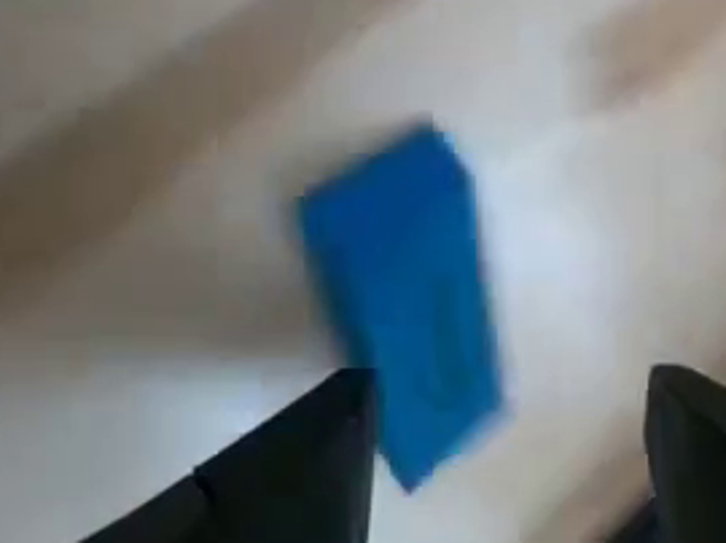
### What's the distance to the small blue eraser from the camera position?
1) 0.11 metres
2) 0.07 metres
1

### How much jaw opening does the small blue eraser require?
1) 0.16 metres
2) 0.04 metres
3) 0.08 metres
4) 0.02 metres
4

